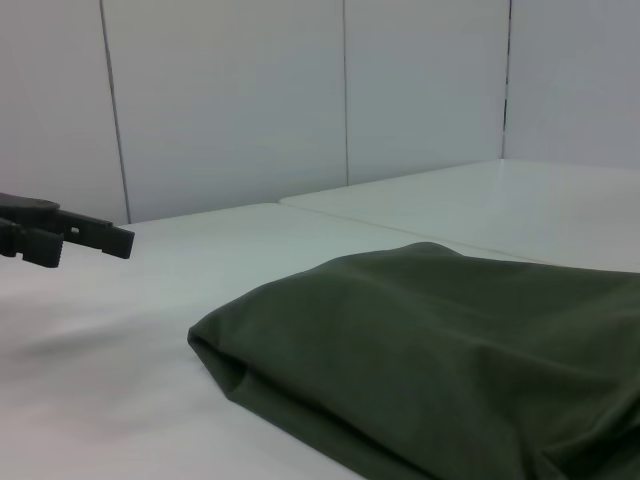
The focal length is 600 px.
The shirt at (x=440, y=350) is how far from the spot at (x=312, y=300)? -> 95 millimetres
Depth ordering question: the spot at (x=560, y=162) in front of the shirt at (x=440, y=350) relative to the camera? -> no
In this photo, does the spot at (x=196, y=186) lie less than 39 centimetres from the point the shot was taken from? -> no
